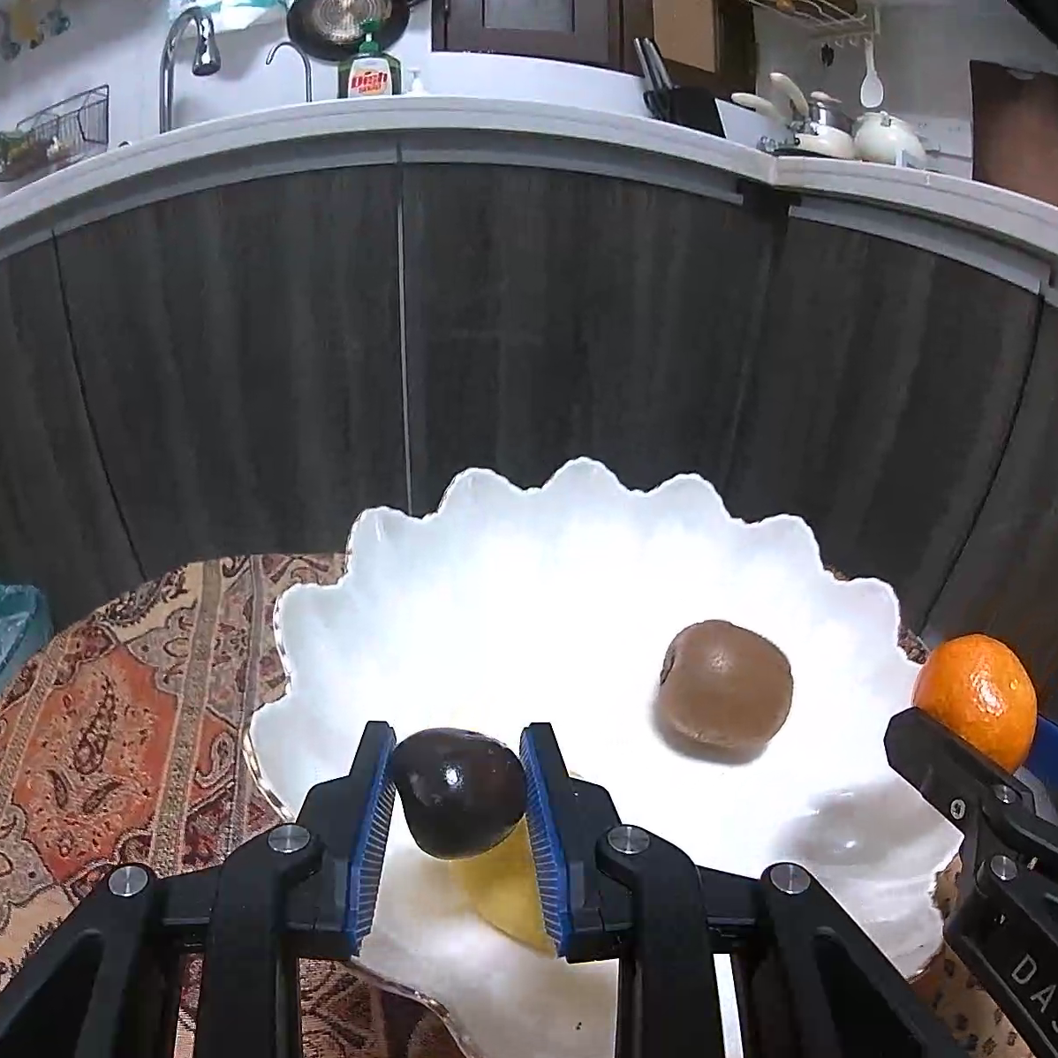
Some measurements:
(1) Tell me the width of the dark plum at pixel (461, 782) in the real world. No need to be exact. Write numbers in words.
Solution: twenty-five millimetres
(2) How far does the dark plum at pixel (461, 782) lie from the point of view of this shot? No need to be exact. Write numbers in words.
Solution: one hundred one millimetres
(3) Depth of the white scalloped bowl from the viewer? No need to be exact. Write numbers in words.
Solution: two hundred seventy-five millimetres
